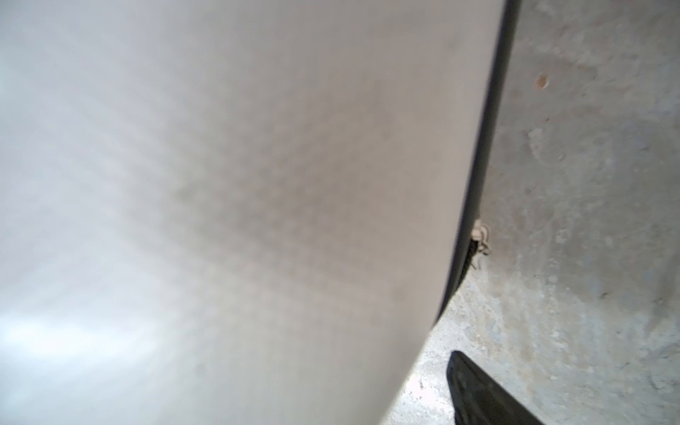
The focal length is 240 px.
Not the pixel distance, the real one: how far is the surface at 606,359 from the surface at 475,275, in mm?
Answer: 82 millimetres
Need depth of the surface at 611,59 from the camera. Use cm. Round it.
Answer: 16 centimetres
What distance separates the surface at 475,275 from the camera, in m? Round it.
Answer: 0.18 metres
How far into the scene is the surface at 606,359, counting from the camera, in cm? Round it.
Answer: 15 centimetres
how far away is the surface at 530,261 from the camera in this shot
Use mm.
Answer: 168 millimetres
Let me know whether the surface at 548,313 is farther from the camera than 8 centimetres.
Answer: yes
